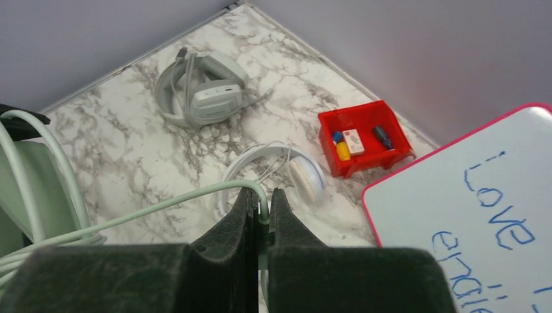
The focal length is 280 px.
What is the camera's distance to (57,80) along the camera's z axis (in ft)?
2.19

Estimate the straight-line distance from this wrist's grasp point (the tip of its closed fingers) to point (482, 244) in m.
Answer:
0.39

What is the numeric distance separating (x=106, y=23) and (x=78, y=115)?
225mm

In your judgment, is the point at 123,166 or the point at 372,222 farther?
the point at 123,166

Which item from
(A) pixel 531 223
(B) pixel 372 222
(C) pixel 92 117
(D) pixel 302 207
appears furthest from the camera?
(C) pixel 92 117

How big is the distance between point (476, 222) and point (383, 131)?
0.856 ft

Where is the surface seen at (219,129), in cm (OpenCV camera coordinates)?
(-13.0, -6.4, 63.0)

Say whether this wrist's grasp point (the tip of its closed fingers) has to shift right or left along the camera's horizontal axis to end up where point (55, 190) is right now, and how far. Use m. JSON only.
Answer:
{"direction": "left", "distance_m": 0.175}

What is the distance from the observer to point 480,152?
16.02 inches

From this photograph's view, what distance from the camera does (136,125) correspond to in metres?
0.63

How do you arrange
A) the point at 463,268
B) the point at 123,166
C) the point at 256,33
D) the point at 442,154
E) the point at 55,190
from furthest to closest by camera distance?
the point at 256,33, the point at 123,166, the point at 442,154, the point at 463,268, the point at 55,190

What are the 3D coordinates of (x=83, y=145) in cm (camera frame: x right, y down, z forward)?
(-42.5, -2.9, 61.2)

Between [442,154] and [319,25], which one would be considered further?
[319,25]

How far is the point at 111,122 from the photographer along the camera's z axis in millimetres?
638

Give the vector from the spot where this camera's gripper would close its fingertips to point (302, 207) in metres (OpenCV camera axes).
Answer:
(0.053, 0.077, 0.401)

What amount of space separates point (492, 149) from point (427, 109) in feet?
0.68

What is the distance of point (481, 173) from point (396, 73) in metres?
0.28

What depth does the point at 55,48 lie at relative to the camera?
2.037ft

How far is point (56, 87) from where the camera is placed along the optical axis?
678 millimetres

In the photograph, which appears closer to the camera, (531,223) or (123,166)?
(531,223)

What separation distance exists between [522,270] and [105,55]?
918 mm

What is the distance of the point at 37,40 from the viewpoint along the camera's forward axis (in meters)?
0.59

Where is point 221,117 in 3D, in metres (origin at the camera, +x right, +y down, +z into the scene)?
(-0.118, -0.086, 0.598)

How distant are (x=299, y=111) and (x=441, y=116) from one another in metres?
0.30

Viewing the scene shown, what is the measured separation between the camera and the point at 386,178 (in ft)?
1.66

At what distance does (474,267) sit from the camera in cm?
39.1

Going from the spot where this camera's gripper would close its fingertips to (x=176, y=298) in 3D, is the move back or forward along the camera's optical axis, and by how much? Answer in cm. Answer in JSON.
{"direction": "back", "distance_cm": 11.8}
